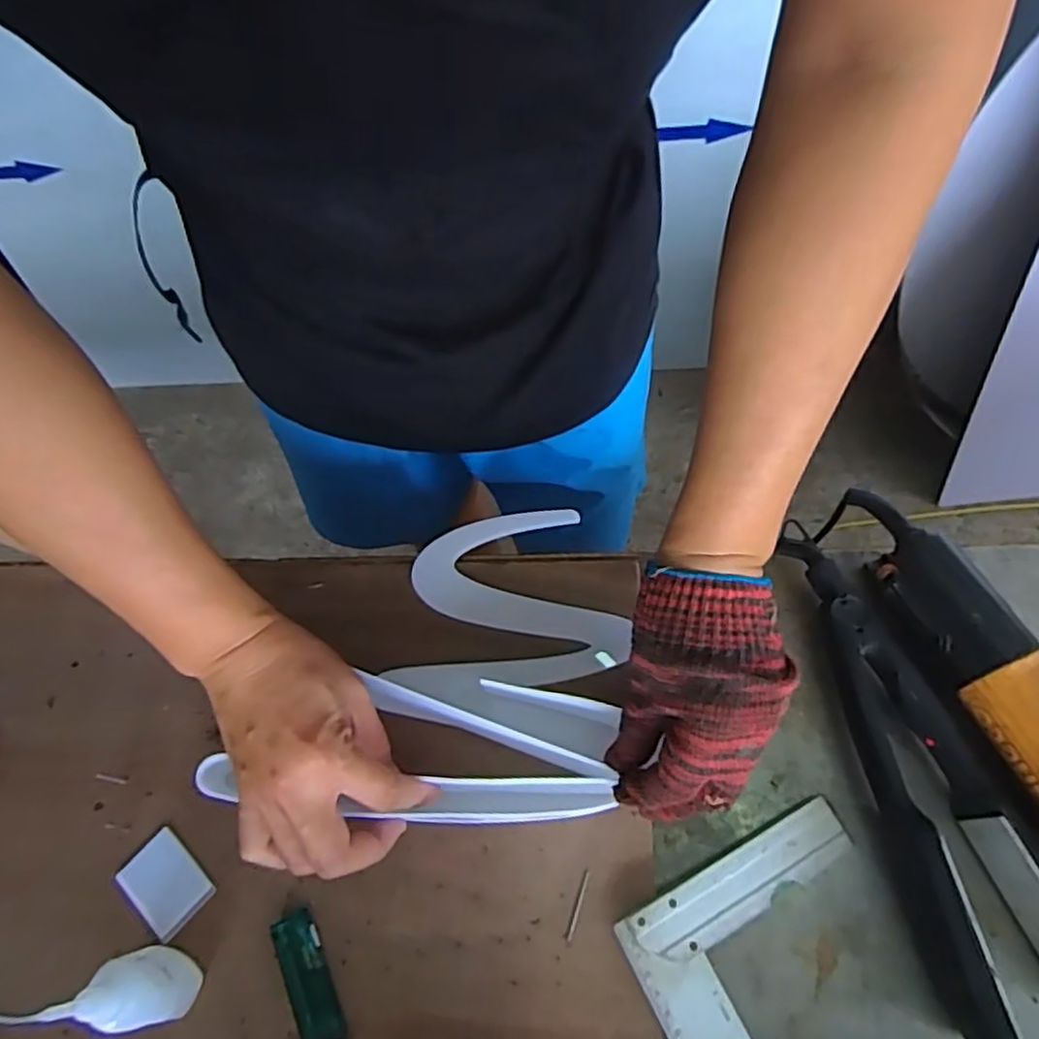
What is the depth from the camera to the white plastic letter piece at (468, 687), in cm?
46.3
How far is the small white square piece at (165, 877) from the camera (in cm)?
42.8
